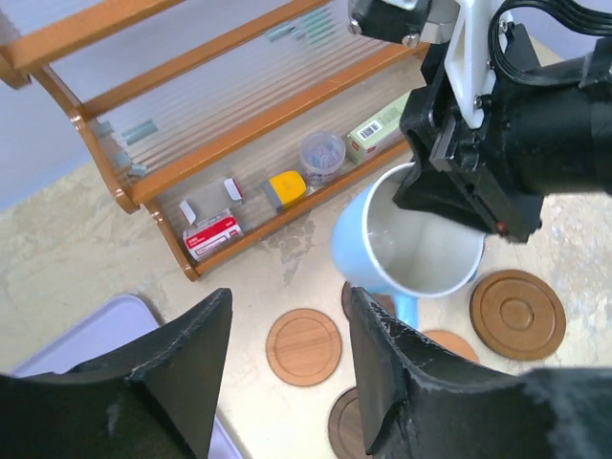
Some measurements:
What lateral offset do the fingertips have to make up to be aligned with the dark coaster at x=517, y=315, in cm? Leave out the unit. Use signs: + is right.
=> 26.1
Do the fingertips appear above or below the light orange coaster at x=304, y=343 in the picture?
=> above
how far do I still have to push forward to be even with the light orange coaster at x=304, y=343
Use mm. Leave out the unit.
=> 121
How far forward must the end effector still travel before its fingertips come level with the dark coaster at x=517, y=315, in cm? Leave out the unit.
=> 14.5
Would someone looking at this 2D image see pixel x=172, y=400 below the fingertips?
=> yes
